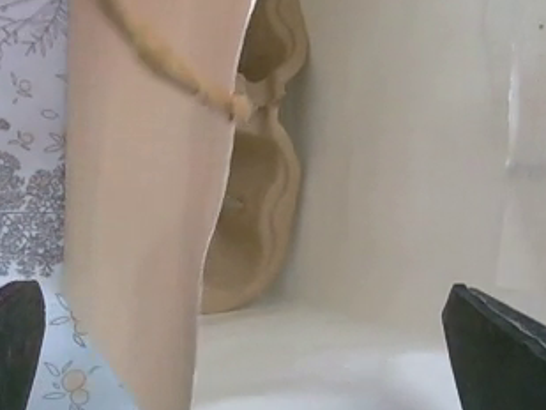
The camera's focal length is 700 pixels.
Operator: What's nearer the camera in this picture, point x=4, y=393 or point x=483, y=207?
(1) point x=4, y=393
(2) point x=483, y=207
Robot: 1
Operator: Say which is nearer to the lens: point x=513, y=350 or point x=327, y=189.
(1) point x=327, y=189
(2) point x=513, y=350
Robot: 2
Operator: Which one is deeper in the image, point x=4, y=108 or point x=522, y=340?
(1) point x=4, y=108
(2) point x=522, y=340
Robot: 1
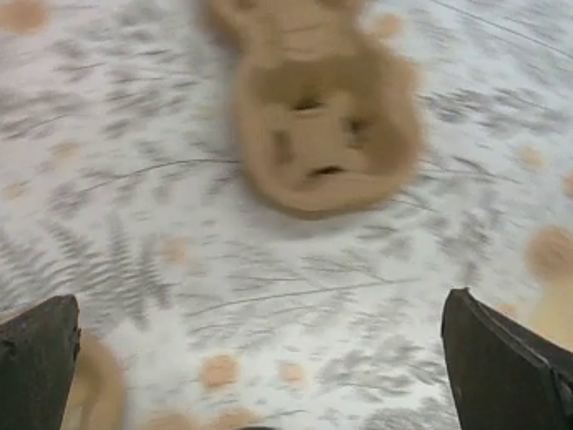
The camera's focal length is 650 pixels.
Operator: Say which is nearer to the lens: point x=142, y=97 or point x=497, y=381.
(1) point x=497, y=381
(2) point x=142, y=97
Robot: 1
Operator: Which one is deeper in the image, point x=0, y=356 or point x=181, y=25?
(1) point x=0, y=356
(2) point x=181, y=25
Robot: 2
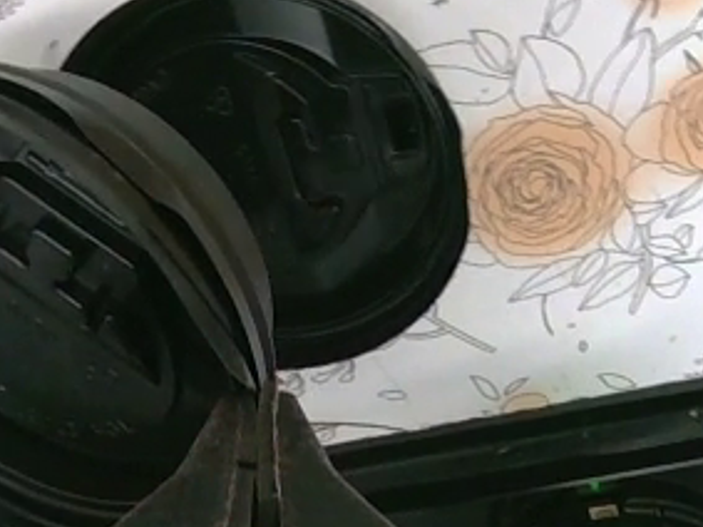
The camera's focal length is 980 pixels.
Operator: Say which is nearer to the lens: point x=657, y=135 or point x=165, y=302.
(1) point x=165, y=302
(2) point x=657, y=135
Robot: 1
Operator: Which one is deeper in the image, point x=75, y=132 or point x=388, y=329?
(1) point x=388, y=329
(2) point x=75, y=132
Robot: 1
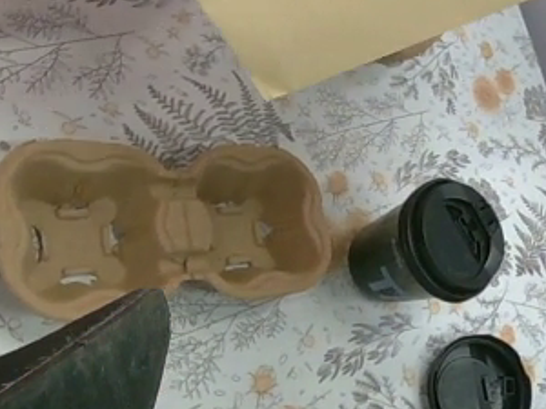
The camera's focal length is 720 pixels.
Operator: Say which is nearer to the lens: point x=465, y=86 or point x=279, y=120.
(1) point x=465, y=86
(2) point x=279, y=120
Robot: 2
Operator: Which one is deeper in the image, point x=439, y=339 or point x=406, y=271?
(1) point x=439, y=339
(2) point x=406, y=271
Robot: 1
